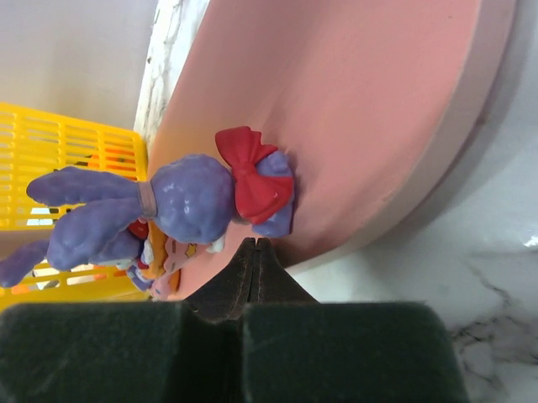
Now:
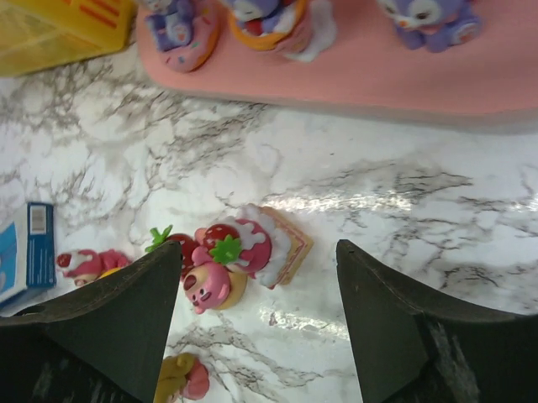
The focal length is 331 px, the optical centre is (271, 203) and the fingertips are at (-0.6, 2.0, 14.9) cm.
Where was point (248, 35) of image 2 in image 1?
[145, 270]
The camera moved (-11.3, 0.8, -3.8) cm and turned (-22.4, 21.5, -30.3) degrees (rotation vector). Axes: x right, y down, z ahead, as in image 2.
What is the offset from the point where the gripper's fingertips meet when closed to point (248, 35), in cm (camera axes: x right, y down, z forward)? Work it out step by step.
Same point in image 1: (145, 270)
Lens distortion: small
With the camera's turn undone = (145, 270) rotated by (22.4, -21.5, 30.3) degrees = (-21, 6)
Parallax in x = -21 - 248 = -269 px
Pixels from centre = -21 - 271 = -292 px
Depth = (focal length * move right - pixels from centre * move ahead) / parallax = (331 * (-11.3) - (-292) * (-3.8)) / (-269) = (-3740.3 - 1109.6) / (-269) = -4849.9 / (-269) = 18.0 cm
Right of the camera = (x - centre x) * depth / focal length = (248 - 271) * 18.0 / 331 = -1.3 cm
Down from the camera = (y - centre y) * depth / focal length = (35 - 203) * 18.0 / 331 = -9.1 cm
From the fingertips = (right, down, depth) - fingertips = (-1.3, -9.1, 18.0) - (-0.6, 2.0, 14.9) = (-0.7, -11.1, 3.1) cm
Between the fingers? no
